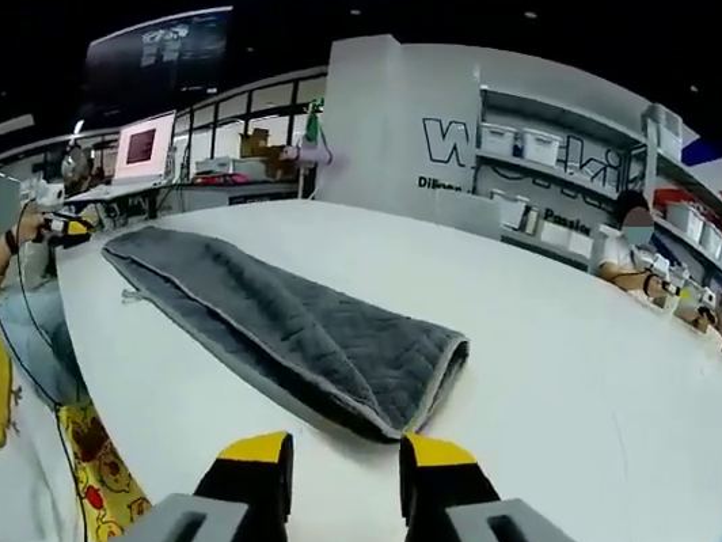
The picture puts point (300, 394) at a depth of 0.199 m.
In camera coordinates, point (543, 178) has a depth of 2.180 m.
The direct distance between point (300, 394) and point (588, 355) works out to 0.394 m.
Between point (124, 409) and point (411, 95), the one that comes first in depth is point (124, 409).
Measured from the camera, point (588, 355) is 0.305 m away.
